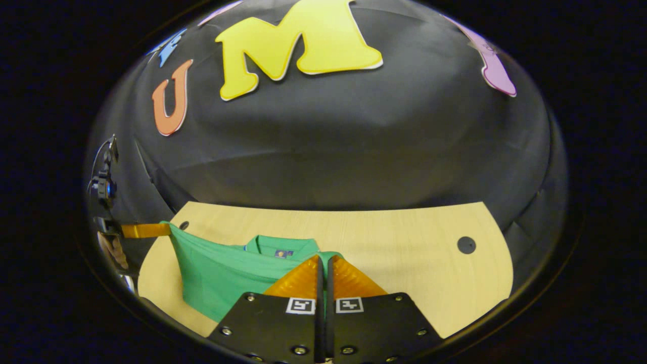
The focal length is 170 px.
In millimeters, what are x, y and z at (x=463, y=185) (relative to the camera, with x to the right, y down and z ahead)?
(355, -1, 302)

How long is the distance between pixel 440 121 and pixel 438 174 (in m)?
0.140

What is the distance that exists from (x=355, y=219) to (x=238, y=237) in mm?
304

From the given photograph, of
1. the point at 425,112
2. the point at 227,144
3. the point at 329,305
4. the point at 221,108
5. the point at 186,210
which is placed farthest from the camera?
the point at 186,210

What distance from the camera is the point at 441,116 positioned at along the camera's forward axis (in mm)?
216

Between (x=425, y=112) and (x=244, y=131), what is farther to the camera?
(x=244, y=131)

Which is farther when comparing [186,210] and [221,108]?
[186,210]

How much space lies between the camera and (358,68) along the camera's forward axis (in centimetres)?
20.4

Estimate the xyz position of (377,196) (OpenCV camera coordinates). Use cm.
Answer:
(12.9, 2.9, 37.7)

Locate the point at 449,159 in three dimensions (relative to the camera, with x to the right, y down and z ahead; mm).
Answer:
(270, -65, 271)

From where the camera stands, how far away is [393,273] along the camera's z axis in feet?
0.777

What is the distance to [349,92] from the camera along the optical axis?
0.236 m

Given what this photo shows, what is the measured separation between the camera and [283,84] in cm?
24.5

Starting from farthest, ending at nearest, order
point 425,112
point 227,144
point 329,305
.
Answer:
point 227,144, point 425,112, point 329,305

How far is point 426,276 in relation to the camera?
0.685 feet

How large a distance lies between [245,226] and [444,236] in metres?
0.502

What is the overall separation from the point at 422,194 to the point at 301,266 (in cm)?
35.2

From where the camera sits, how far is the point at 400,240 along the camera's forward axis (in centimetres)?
30.1

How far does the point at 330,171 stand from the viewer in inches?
13.77

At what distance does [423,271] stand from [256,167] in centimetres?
44.9

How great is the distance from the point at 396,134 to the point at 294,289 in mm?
300

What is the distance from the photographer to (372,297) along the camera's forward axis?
0.064 meters

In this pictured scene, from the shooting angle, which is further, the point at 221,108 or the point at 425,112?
the point at 221,108
